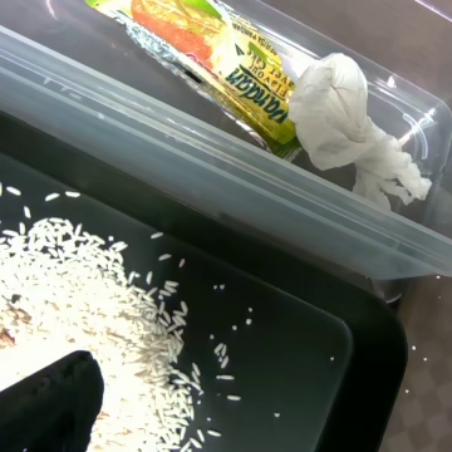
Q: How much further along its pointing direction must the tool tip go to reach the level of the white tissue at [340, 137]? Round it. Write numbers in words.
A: five inches
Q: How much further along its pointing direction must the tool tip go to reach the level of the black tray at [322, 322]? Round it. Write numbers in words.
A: four inches
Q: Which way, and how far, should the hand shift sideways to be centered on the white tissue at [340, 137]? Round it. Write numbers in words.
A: right one inch
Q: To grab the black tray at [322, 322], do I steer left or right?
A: right
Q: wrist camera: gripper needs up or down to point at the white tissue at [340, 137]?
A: up
